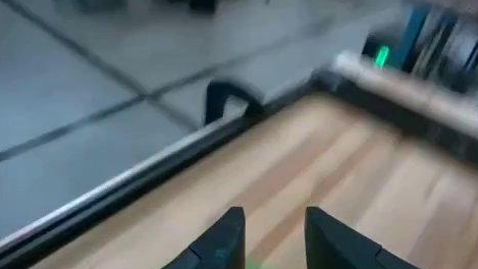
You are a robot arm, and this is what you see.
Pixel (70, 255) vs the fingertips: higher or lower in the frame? lower
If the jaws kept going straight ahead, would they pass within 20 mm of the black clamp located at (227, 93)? no
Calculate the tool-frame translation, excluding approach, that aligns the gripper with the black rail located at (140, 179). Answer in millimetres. left 123 mm; down 75 mm
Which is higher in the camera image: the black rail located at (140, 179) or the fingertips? the black rail located at (140, 179)
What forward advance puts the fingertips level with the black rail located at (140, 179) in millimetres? 223 mm
